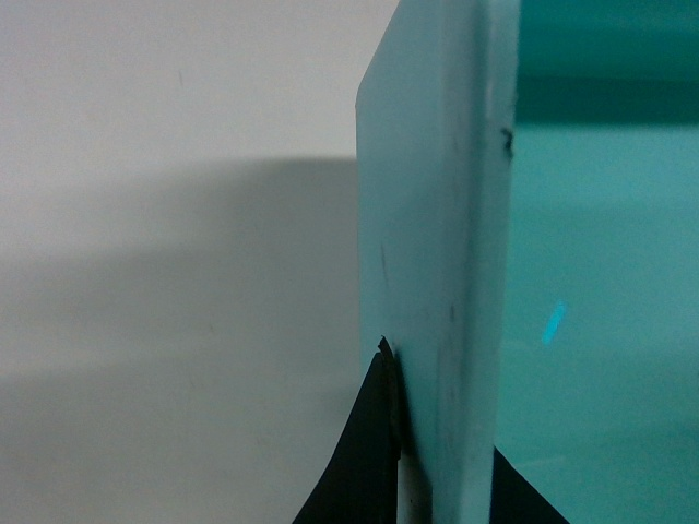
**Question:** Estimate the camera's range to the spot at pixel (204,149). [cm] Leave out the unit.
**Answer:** 20

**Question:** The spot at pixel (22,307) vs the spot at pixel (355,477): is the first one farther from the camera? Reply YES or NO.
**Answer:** YES

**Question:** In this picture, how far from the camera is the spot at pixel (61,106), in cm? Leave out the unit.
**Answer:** 19

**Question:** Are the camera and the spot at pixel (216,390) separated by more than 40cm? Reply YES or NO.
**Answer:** NO

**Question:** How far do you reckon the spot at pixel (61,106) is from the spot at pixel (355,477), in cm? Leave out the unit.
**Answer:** 21

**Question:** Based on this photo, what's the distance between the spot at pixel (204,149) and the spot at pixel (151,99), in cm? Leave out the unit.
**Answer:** 3

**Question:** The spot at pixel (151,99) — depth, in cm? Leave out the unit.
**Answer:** 20

